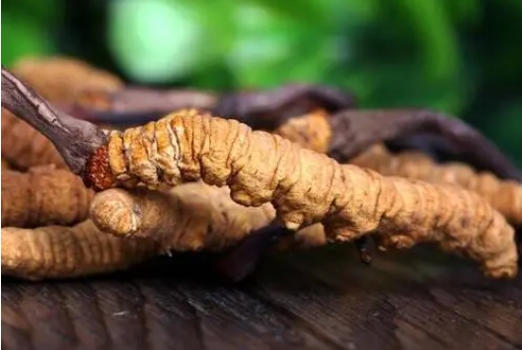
What distance is the reddish spot on cordyceps seen at column 99, row 171 from the camera at?
Options: 0.075 metres | 0.159 metres
0.159 metres
How long is the segmented body of cordyceps seen at column 305, row 187 in reality?
Options: 0.039 metres | 0.004 metres | 0.009 metres | 0.019 metres
0.039 metres
How far does the camera sit from the segmented body of cordyceps seen at column 305, row 187?
Options: 0.159 metres | 0.268 metres
0.159 metres
